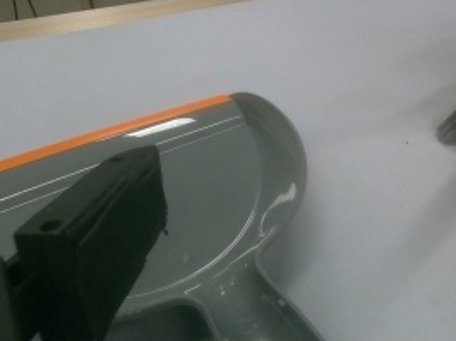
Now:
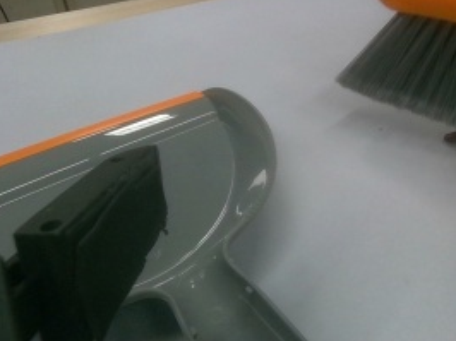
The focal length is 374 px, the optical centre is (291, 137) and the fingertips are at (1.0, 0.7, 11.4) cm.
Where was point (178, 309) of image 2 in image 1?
[211, 317]
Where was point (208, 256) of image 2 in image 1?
[239, 263]
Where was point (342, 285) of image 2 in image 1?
[370, 300]
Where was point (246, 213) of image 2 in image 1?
[276, 223]
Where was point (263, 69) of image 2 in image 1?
[290, 74]
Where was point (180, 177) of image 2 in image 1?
[205, 182]
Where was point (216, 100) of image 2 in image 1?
[243, 104]
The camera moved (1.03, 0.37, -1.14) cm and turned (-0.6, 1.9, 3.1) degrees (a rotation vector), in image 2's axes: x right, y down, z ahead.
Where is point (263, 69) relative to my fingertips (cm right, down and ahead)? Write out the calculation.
In image 1: (290, 74)
Lens distortion: small
Corrected for the turn = (290, 74) rotated by (0.6, -1.9, -3.1) degrees = (274, 70)
Disparity in x = 274 − 263 = 11 px
Pixels from centre = 274 − 291 = -17 px
Depth = (focal length × move right − pixels from centre × move ahead) / disparity = (374 × 1.03 − (-17) × (-1.14)) / 11 = (385.22 − 19.38) / 11 = 365.84 / 11 = 33.3 cm
Right of the camera = (x − centre x) × depth / focal length = (263 − 291) × 33.3 / 374 = -2.5 cm
Down from the camera = (y − centre y) × depth / focal length = (69 − 137) × 33.3 / 374 = -6.1 cm
Offset = (right, down, depth) − fingertips = (-2.5, -6.1, 33.3) − (1.0, 0.7, 11.4) = (-3.5, -6.8, 21.9) cm
If I closed now, would that point be between the fingertips? no
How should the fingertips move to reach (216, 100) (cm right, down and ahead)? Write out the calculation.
In image 1: (243, 104)
Lens distortion: small
Corrected for the turn = (243, 104) rotated by (0.6, -1.9, -3.1) degrees = (228, 103)
Disparity in x = 228 − 216 = 12 px
Pixels from centre = 228 − 291 = -63 px
Depth = (focal length × move right − pixels from centre × move ahead) / disparity = (374 × 1.03 − (-63) × (-1.14)) / 12 = (385.22 − 71.82) / 12 = 313.4 / 12 = 26.1 cm
Right of the camera = (x − centre x) × depth / focal length = (216 − 291) × 26.1 / 374 = -5.2 cm
Down from the camera = (y − centre y) × depth / focal length = (100 − 137) × 26.1 / 374 = -2.6 cm
Offset = (right, down, depth) − fingertips = (-5.2, -2.6, 26.1) − (1.0, 0.7, 11.4) = (-6.2, -3.3, 14.7) cm
If I closed now, would that point be between the fingertips? no
